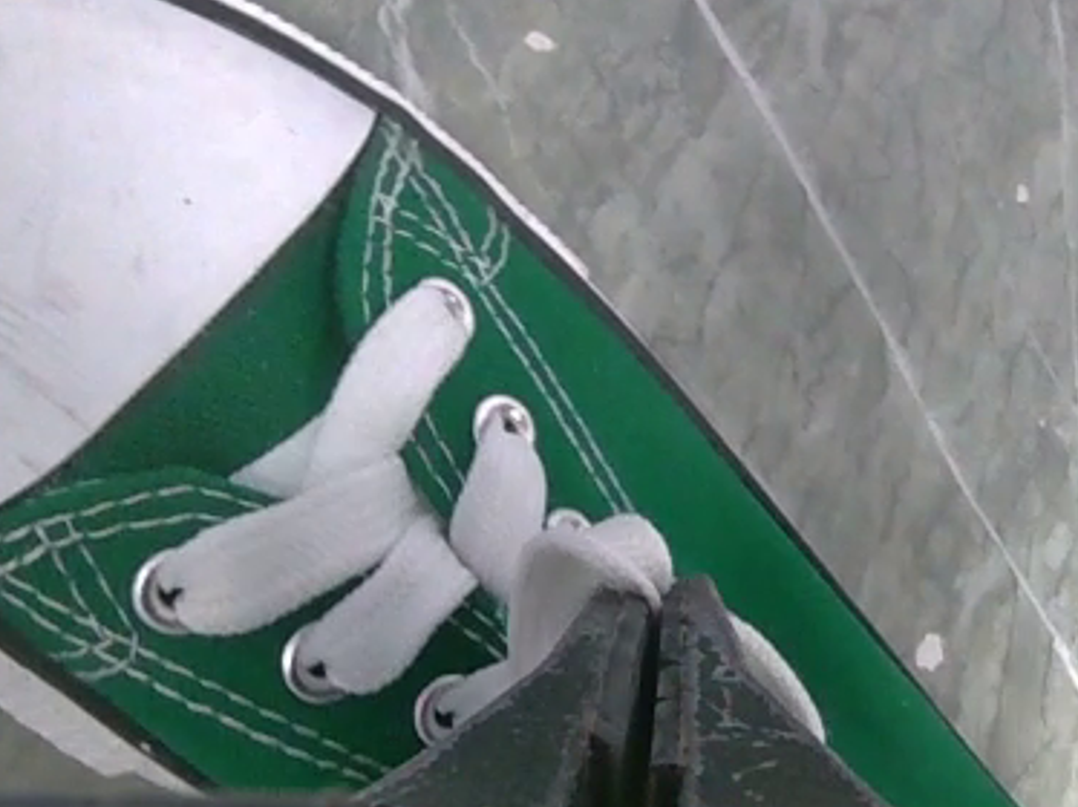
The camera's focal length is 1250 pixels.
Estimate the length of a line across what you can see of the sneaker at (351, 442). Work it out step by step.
Physical size ≈ 8.9 cm
Endpoints: (53, 741), (554, 240)
Size in the image = sqrt((554 - 53)^2 + (741 - 240)^2) = 709 px
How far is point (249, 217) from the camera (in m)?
0.14
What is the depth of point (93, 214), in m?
0.13
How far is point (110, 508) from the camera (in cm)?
12.9
